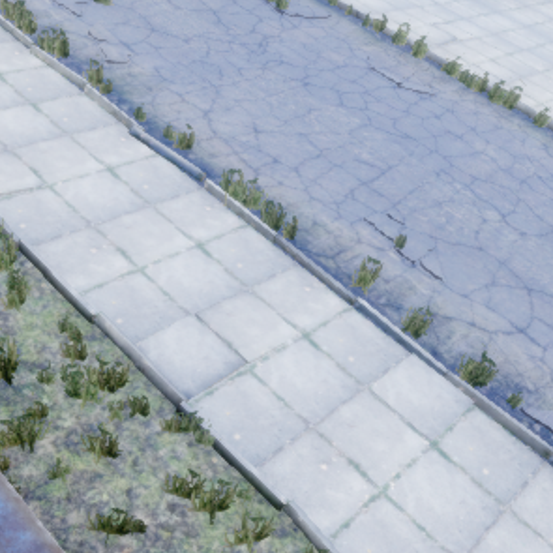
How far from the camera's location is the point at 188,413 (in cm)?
593

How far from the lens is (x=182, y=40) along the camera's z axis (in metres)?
13.4

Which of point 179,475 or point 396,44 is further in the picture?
point 396,44

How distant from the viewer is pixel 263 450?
599 cm

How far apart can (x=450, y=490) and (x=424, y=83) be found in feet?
35.7

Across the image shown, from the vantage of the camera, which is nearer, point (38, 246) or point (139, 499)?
point (139, 499)

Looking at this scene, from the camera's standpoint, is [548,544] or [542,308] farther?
[542,308]

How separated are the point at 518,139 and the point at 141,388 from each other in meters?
10.8

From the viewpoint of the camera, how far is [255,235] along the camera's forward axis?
8.87m

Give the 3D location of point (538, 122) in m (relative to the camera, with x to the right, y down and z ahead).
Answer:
(5.68, -3.14, 14.74)

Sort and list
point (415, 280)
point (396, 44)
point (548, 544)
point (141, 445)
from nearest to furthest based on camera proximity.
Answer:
1. point (141, 445)
2. point (548, 544)
3. point (415, 280)
4. point (396, 44)

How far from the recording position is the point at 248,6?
15853 mm

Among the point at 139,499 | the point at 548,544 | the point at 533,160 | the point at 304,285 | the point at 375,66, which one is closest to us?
the point at 139,499

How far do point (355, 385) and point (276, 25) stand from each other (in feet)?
35.5

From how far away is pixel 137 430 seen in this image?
5767 millimetres

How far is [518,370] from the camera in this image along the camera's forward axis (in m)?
8.09

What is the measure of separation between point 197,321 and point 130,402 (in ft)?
4.96

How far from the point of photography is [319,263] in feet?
28.7

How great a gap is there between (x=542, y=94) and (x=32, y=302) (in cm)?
1405

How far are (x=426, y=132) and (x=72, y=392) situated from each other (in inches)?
377

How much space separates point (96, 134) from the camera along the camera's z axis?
983cm

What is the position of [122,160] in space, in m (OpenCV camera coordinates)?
(-2.35, -1.66, 9.46)

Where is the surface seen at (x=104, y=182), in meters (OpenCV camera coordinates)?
(-2.50, -1.27, 8.89)
